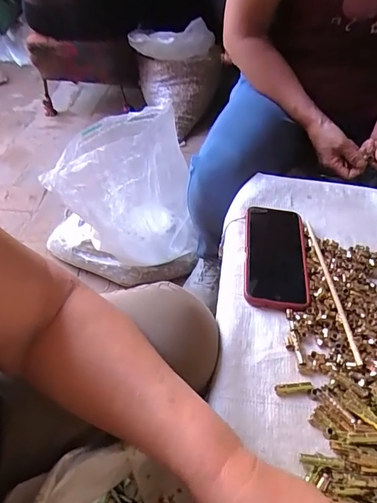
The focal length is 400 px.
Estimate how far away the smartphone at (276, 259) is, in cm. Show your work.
Opposite edges: (277, 209), (277, 310)
Actual size parallel to the image plane ≈ 13.6 cm
Size in the image = 310 − 209 = 101 px
Distance from the camera = focal length × actual size / size in the image = 400 × 13.6 / 101 = 53.9 cm
